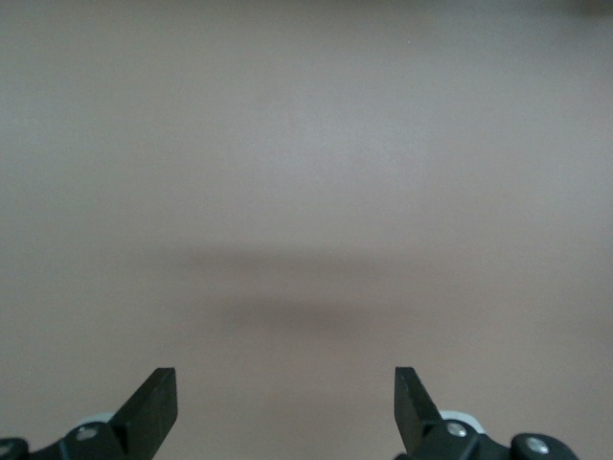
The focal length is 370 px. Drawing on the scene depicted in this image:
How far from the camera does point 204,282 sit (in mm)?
538

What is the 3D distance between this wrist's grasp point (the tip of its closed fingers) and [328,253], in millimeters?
373

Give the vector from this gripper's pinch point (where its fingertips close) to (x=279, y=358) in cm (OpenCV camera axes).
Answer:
(-3.5, 12.3, 38.6)

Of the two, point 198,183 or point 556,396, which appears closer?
point 198,183

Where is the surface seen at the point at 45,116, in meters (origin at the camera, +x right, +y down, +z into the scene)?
(-0.367, -0.163, 0.511)

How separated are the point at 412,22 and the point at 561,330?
492mm

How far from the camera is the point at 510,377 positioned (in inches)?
21.85

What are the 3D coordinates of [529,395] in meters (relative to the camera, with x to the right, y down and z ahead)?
(0.334, 0.245, 0.558)

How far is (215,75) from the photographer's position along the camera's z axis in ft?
1.66

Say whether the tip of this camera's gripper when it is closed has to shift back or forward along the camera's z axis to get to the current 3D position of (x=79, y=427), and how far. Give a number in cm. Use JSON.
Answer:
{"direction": "back", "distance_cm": 5.9}

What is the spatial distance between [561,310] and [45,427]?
797 millimetres

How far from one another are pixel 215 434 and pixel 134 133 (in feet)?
1.51

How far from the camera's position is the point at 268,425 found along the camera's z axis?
562mm

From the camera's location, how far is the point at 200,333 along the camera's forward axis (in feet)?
1.79

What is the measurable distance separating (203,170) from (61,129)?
0.20 meters

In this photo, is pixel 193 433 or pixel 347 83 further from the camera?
pixel 193 433

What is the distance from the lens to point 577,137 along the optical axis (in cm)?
51.6

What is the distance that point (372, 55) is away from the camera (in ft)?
1.65

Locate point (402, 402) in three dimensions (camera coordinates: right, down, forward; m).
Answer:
(0.034, 0.062, 0.135)

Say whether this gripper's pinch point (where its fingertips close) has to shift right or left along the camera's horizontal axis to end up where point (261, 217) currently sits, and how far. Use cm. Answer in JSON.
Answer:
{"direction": "left", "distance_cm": 5.8}

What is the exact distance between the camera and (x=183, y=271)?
21.10 inches

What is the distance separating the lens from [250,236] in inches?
20.88

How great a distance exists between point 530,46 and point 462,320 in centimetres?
39.3

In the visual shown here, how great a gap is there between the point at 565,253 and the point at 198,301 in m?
0.54
